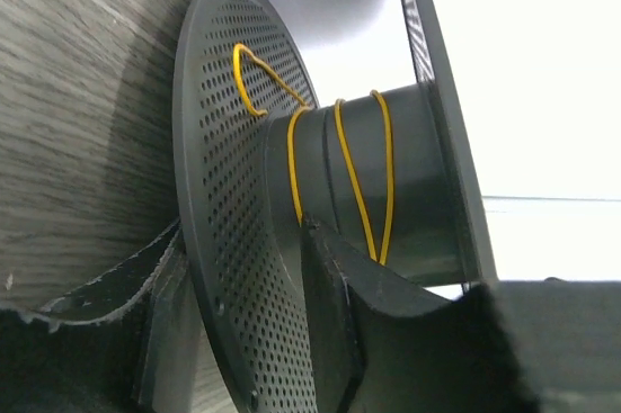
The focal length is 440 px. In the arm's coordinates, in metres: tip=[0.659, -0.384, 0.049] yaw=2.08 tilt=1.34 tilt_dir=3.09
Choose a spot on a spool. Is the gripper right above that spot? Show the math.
Spool: pixel (239, 220)
Going straight down, the gripper lands at: (251, 225)
Error right in the image ≈ -0.012 m
Error up in the image ≈ 0.002 m
Image right, in the arm's axes = (cos(yaw), sin(yaw)) = (cos(2.08), sin(2.08)) = (-0.487, 0.873)
Image up, in the arm's axes = (-sin(yaw), cos(yaw)) = (-0.873, -0.487)
Move = error right × image right + error up × image up = -0.012 × (-0.487, 0.873) + 0.002 × (-0.873, -0.487) = (0.004, -0.011) m
New position = tip + move = (0.659, -0.384) + (0.004, -0.011) = (0.663, -0.395) m
Distance to move = √(0.004² + (-0.011)²) = 0.012 m
Lined up (within 0.02 m)? 0.012 < 0.02, so yes
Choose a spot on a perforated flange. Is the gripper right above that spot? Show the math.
Perforated flange: pixel (251, 304)
Going straight down, the gripper lands at: (251, 225)
Error right in the image ≈ -0.015 m
Error up in the image ≈ -0.023 m
Image right, in the arm's axes = (cos(yaw), sin(yaw)) = (cos(2.08), sin(2.08)) = (-0.487, 0.873)
Image up, in the arm's axes = (-sin(yaw), cos(yaw)) = (-0.873, -0.487)
Move = error right × image right + error up × image up = -0.015 × (-0.487, 0.873) + (-0.023) × (-0.873, -0.487) = (0.027, -0.002) m
New position = tip + move = (0.659, -0.384) + (0.027, -0.002) = (0.686, -0.386) m
Distance to move = √(0.027² + (-0.002)²) = 0.027 m
Lined up (within 0.02 m)? 0.027 ≥ 0.02, so no
